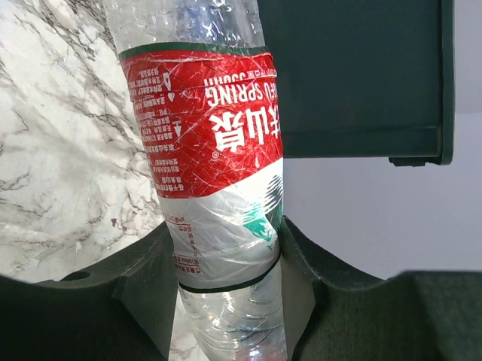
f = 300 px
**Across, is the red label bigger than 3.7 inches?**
no

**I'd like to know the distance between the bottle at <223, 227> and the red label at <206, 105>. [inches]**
1.7 inches

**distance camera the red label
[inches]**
3.7 inches

